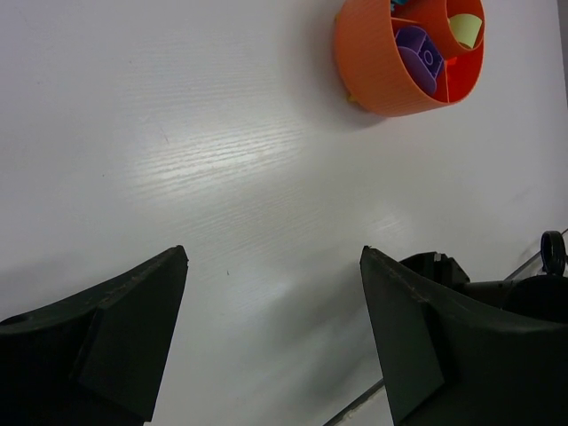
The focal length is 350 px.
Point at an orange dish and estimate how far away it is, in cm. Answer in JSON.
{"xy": [373, 62], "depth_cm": 32.3}
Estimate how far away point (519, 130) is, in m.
0.605
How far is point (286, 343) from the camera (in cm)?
35.7
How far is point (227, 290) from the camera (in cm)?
32.1
